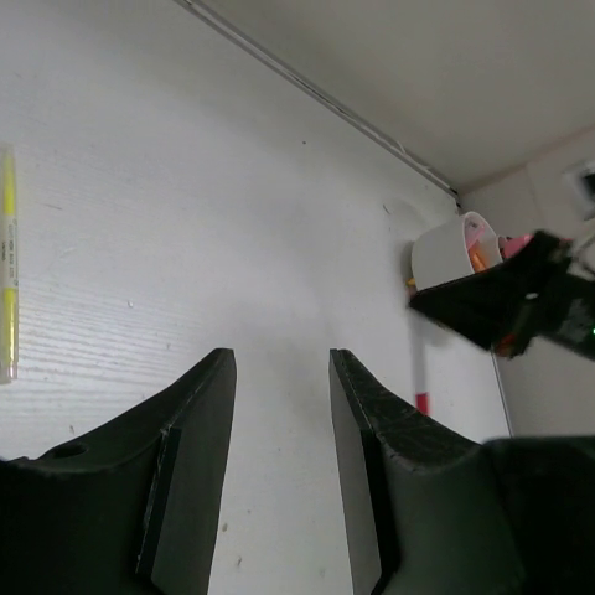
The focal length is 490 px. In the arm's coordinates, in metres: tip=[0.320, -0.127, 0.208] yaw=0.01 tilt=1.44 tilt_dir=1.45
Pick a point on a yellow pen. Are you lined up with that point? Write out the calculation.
Yellow pen: at (5, 161)
Going straight down, the gripper lands at: (40, 451)
Error right in the picture ≈ -0.065 m
Error up in the picture ≈ 0.171 m
Picture right, in the arm's axes = (cos(yaw), sin(yaw)) = (cos(0.01), sin(0.01)) = (1.000, 0.010)
Picture up, in the arm's axes = (-sin(yaw), cos(yaw)) = (-0.010, 1.000)
Move = error right × picture right + error up × picture up = -0.065 × (1.000, 0.010) + 0.171 × (-0.010, 1.000) = (-0.067, 0.170) m
Target = tip + move = (0.320, -0.127) + (-0.067, 0.170) = (0.253, 0.043) m
Length of the move = √((-0.067)² + 0.170²) = 0.183 m
Lined up (within 0.02 m)? 0.183 ≥ 0.02, so no
